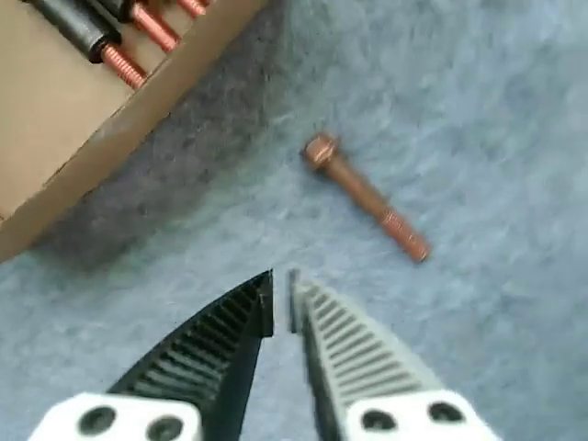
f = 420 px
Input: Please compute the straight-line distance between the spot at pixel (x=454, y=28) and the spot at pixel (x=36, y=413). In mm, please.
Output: 271 millimetres
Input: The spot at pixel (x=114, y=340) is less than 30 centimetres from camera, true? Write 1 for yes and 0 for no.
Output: 1
